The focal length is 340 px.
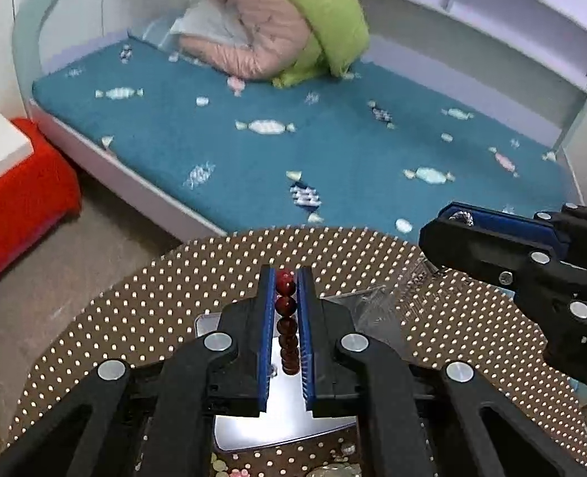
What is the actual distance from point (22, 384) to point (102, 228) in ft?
2.098

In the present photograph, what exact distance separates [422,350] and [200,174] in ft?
2.136

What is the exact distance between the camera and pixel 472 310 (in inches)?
13.22

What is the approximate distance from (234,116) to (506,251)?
3.154 ft

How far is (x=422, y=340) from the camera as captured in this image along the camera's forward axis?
306 mm

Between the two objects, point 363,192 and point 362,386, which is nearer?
point 362,386

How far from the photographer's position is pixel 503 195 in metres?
0.952

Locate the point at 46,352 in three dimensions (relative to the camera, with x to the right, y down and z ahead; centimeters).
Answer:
(-20.7, 10.7, 22.5)

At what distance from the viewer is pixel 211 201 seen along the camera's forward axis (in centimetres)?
74.3

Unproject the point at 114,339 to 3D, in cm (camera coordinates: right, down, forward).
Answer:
(-14.9, 9.0, 25.3)

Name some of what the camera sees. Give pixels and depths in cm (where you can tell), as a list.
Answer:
- worktop (116,332): 25.7 cm
- red bead bracelet (285,305)

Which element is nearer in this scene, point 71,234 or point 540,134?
point 71,234

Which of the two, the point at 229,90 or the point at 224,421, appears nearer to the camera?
the point at 224,421

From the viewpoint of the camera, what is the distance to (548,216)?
118 millimetres

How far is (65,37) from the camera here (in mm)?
906

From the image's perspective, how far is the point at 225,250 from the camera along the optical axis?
33.3 centimetres

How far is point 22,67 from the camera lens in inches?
31.84

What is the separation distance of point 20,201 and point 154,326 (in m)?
0.910
